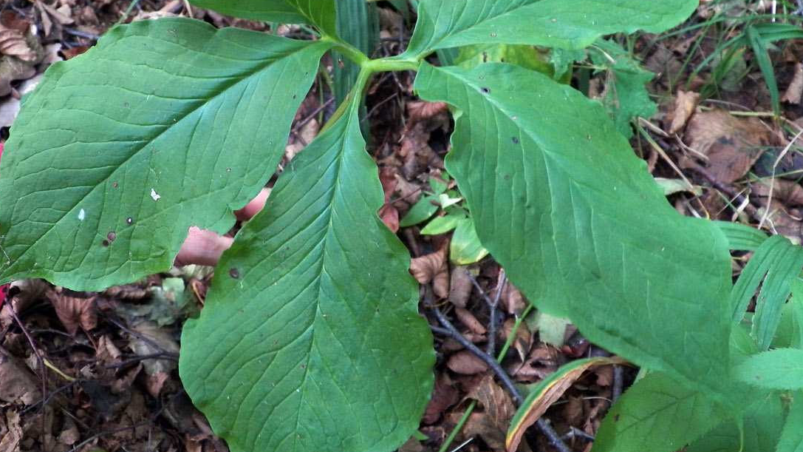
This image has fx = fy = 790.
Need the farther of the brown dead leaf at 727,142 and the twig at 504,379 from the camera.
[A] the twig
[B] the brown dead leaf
[B] the brown dead leaf

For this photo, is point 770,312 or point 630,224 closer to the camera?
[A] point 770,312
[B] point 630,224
[B] point 630,224

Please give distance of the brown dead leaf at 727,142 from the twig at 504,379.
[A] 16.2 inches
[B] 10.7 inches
[B] 10.7 inches

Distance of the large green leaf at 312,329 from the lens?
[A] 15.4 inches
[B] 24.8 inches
[A] 15.4 inches

